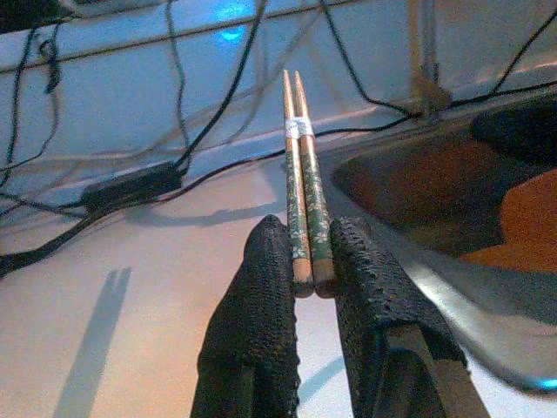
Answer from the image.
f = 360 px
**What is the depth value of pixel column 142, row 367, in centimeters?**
19.9 cm from the camera.

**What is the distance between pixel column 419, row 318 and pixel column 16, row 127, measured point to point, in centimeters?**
58.6 cm or so.

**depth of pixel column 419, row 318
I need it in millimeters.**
Estimated at 60 mm.

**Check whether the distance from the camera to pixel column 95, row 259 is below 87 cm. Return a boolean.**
True

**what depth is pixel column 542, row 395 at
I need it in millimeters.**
It's 141 mm away.

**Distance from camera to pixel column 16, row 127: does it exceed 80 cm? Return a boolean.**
False

